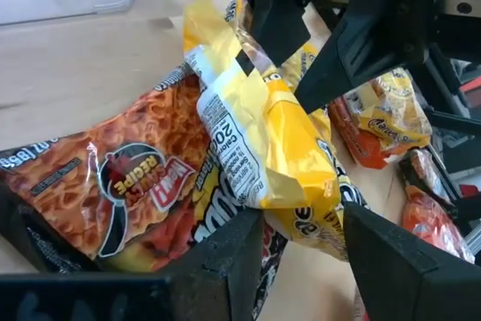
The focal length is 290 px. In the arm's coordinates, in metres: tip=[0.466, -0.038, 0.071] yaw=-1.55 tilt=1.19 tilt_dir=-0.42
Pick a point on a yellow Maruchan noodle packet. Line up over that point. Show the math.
Yellow Maruchan noodle packet: at (268, 150)
Going straight down, the gripper lands at: (304, 213)
Offset right in the image ≈ -0.026 m
Offset up in the image ≈ 0.012 m
Image right, in the arm's axes = (cos(yaw), sin(yaw)) = (cos(-1.55), sin(-1.55)) = (0.021, -1.000)
Image up, in the arm's axes = (-sin(yaw), cos(yaw)) = (1.000, 0.021)
Move = offset right × image right + offset up × image up = -0.026 × (0.021, -1.000) + 0.012 × (1.000, 0.021) = (0.011, 0.026) m
Target = tip + move = (0.466, -0.038) + (0.011, 0.026) = (0.477, -0.012) m
Length of the move = √(0.011² + 0.026²) = 0.028 m
Lined up to begin with (within 0.02 m)? 0.028 ≥ 0.02, so no
